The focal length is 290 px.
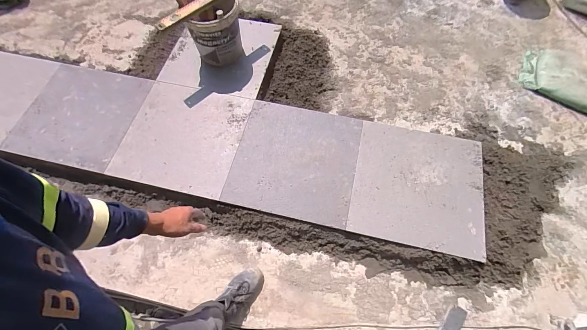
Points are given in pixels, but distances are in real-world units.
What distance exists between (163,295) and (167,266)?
0.406ft

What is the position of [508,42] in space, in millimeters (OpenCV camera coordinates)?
(1536, -877, 2064)

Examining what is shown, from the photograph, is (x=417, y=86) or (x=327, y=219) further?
(x=417, y=86)

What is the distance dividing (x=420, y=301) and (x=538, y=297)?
0.55 m

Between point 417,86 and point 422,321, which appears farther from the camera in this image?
point 417,86

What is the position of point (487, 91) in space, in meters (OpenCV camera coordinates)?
(1.236, -0.470, 1.842)

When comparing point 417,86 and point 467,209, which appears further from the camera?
point 417,86

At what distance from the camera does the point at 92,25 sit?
85.93 inches

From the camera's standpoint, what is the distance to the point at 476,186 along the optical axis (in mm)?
1413

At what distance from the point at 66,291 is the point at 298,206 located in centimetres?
115.2

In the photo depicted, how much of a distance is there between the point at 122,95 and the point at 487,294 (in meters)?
2.17

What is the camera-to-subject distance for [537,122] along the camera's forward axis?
1744 millimetres

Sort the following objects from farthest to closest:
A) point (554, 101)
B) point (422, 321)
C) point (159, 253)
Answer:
1. point (554, 101)
2. point (159, 253)
3. point (422, 321)

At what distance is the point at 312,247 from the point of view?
1.37 m

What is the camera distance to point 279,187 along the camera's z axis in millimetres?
1408

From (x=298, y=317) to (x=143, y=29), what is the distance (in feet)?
7.10

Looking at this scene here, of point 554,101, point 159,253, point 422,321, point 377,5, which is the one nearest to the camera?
point 422,321

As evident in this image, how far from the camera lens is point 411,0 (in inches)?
87.78

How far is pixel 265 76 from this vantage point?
175.9 cm

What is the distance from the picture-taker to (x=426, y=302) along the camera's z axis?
128.8 centimetres

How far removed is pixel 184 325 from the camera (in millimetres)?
682

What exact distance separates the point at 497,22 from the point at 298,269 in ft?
7.61

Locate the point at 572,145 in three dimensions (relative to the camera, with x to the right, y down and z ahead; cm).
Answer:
(161.4, -11.5, 166.9)
